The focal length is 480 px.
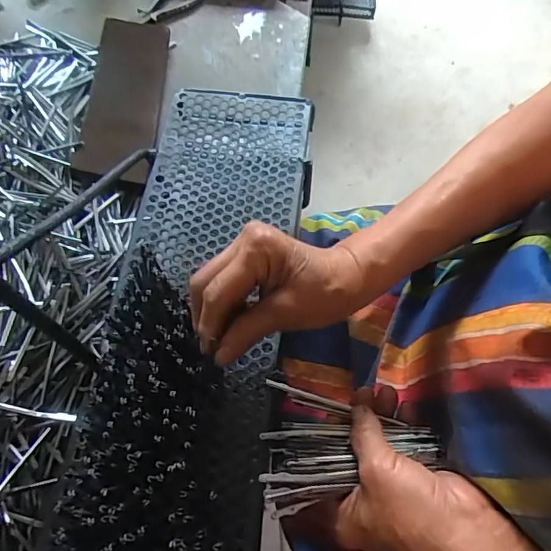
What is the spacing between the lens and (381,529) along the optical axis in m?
0.282

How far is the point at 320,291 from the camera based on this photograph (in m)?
0.304

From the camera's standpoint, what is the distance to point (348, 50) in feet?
4.608

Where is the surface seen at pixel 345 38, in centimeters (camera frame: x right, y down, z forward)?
(20.7, -69.6, 142.3)

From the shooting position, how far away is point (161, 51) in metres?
0.630

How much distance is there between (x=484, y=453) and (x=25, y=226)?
17.58 inches

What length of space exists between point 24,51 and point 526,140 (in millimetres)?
625

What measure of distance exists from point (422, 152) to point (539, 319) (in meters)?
1.022

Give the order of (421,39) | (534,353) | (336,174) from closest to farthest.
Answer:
(534,353) → (336,174) → (421,39)

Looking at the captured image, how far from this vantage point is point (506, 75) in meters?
1.364

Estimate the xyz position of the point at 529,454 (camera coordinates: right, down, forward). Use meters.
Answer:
(0.137, 0.096, 0.260)

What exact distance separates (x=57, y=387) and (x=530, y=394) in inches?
14.84

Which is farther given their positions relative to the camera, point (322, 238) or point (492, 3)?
point (492, 3)

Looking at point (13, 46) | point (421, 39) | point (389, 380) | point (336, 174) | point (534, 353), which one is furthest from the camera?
point (421, 39)

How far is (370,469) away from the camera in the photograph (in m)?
0.296

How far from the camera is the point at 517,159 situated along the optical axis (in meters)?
0.326

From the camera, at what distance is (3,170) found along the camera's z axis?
52.2 cm

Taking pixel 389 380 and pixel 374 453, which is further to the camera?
pixel 389 380

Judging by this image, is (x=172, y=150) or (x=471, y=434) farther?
(x=172, y=150)

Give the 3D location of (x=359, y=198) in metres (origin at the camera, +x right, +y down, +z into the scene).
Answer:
(0.207, -0.190, 1.194)

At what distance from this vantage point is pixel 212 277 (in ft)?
1.012

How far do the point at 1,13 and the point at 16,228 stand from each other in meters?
0.409

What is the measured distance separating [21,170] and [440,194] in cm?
43.9
